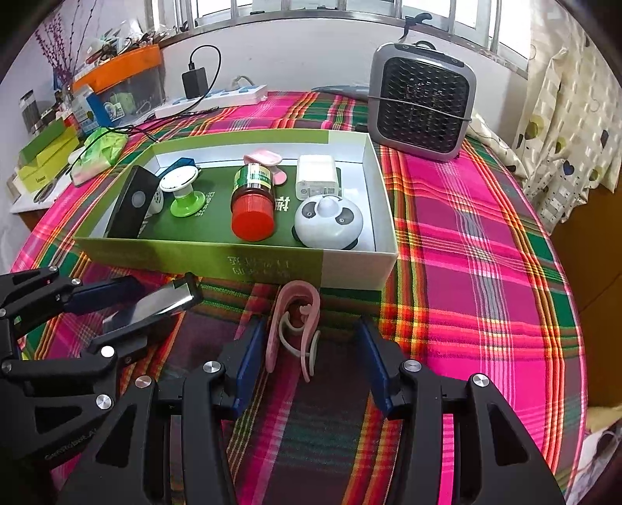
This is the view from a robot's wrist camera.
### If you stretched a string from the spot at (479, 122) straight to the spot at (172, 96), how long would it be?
About 82.8cm

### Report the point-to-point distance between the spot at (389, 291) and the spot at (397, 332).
About 2.7cm

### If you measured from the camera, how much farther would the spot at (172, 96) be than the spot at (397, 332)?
About 41.0cm

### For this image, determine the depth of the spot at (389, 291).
About 13.8cm

